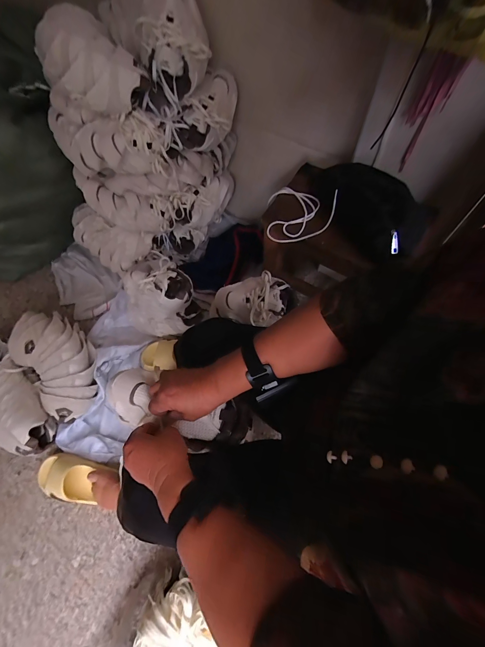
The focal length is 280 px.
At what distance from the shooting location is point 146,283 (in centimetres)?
79.1

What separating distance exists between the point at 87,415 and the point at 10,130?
2.577ft

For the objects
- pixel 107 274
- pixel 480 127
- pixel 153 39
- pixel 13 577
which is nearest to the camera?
pixel 480 127

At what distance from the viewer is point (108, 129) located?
2.225 feet

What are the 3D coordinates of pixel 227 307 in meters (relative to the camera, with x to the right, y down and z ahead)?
(-0.041, -0.043, 0.750)

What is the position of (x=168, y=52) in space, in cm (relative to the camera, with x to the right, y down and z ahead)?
(-16.7, -61.6, 63.7)

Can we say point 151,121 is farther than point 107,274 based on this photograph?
No

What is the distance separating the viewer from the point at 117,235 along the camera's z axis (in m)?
0.932

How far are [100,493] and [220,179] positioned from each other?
3.080ft

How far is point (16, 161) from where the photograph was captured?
728mm

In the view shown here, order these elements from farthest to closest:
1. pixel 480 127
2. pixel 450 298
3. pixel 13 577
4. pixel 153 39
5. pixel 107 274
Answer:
pixel 107 274 > pixel 13 577 > pixel 153 39 > pixel 480 127 > pixel 450 298

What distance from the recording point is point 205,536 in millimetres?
269

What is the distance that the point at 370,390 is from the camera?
25.0 centimetres

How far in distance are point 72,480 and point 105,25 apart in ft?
3.834

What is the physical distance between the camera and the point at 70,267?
1090 mm

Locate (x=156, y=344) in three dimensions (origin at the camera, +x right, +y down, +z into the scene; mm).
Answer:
(-280, 68, 914)

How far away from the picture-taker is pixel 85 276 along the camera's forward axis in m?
1.071

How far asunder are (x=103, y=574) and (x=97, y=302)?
0.807 m

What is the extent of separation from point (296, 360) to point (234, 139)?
0.860 meters

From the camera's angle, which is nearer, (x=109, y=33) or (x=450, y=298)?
(x=450, y=298)

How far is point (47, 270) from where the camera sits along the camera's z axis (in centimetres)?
116.3

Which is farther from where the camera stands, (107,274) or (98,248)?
(107,274)

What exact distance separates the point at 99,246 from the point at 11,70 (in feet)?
1.676
